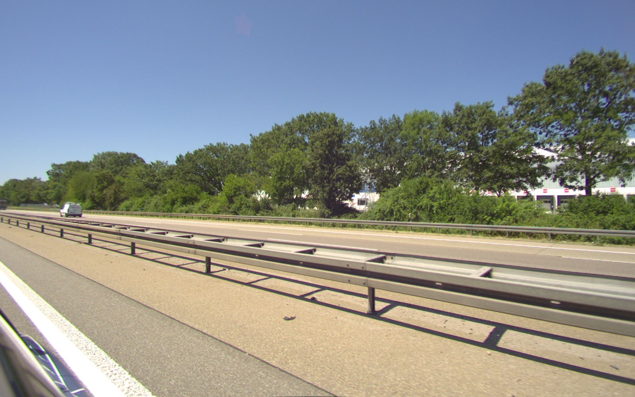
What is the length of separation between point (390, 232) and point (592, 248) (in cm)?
1114

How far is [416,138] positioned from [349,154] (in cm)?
1047

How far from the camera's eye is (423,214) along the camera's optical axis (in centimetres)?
2518

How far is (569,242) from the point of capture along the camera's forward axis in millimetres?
16621

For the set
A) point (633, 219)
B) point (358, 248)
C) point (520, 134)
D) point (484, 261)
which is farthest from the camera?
point (520, 134)

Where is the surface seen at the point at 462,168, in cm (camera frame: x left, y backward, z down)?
(-1725, -3800, -318)

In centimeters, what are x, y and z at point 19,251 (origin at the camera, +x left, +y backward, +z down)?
(938, -1055, 168)

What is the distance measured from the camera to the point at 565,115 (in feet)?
92.6

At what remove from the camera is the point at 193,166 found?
209ft

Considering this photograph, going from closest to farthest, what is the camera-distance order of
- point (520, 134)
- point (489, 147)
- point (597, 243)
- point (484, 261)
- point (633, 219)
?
point (484, 261) < point (597, 243) < point (633, 219) < point (520, 134) < point (489, 147)

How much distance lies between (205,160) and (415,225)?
161ft

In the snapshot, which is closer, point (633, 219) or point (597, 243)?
point (597, 243)

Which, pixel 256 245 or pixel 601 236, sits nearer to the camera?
pixel 256 245

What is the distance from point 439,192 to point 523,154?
18.0 metres

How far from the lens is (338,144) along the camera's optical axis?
104 feet

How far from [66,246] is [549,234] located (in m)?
24.1

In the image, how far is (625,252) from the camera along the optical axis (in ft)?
42.2

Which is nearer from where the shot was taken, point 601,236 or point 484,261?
point 484,261

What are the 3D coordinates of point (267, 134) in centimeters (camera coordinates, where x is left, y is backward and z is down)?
(757, -5537, -1032)

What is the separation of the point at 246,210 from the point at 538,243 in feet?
97.2

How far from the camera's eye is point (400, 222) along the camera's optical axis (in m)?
26.5

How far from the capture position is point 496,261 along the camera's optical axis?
945 cm

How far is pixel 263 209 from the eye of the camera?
37425 mm
